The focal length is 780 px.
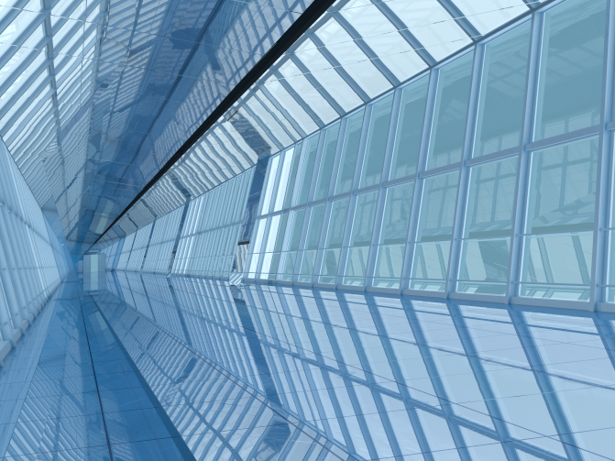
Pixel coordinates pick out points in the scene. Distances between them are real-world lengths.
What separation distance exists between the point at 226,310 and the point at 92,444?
10116mm

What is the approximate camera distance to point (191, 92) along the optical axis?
44.0 ft

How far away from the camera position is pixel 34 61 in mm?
12485

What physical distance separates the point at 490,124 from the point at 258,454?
37366 mm

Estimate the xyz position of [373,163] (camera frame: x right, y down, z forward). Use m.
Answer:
(3.14, -3.14, 37.74)

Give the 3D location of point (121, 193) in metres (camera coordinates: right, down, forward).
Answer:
(-7.83, -1.48, 33.31)

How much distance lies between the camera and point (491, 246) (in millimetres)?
37430

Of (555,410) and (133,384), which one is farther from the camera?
(133,384)

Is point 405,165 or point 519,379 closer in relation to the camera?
point 519,379

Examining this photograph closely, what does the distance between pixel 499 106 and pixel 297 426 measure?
3780 centimetres

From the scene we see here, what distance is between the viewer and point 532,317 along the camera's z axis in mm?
10009

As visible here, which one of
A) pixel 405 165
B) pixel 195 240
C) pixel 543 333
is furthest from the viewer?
pixel 195 240

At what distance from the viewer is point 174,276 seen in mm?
44257

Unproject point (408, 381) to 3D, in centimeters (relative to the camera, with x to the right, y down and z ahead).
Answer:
(69, 100, 603)

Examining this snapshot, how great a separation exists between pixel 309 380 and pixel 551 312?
5.18 m

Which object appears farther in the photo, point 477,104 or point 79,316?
point 79,316

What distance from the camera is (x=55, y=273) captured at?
2428 cm

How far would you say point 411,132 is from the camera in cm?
3835

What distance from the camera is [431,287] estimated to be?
35581 millimetres

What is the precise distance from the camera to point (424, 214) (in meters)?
36.3

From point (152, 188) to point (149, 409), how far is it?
2581 cm

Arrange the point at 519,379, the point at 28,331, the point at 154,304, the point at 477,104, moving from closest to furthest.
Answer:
the point at 519,379
the point at 28,331
the point at 477,104
the point at 154,304

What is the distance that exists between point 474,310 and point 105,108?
834 centimetres
